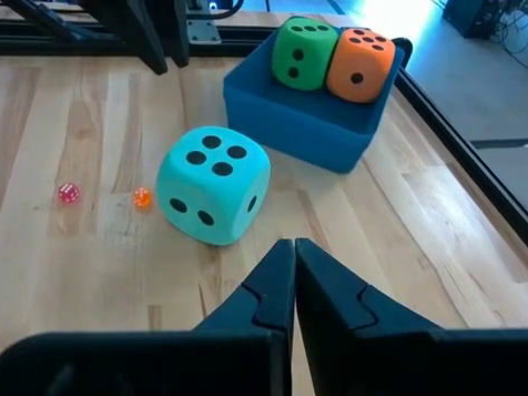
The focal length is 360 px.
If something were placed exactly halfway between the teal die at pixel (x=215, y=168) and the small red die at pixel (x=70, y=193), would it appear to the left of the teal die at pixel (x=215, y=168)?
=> yes
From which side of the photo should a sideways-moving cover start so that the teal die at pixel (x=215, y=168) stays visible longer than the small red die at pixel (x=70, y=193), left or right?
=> left
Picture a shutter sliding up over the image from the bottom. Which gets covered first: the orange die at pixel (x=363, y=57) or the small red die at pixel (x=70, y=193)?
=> the small red die
